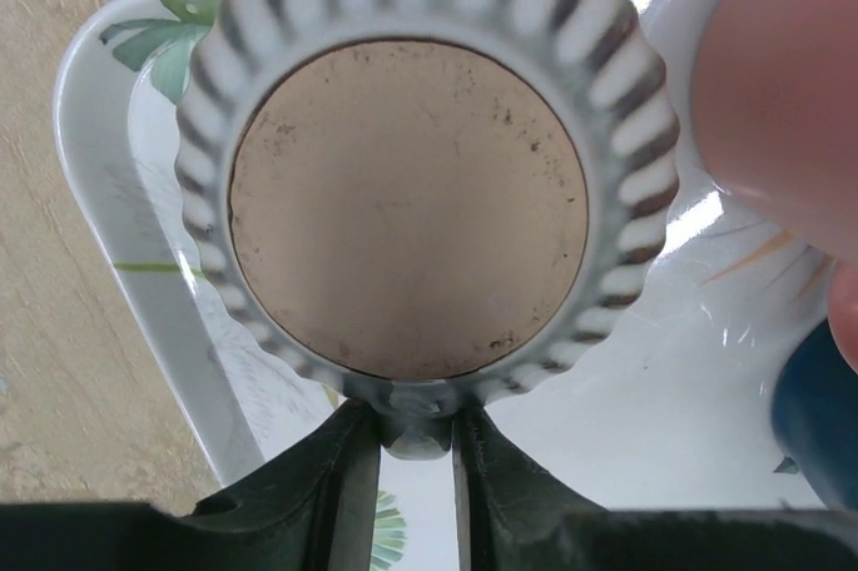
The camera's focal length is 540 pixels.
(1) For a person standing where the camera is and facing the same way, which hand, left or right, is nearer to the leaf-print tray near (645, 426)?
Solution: right
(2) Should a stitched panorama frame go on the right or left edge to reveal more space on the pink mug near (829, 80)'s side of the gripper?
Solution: right
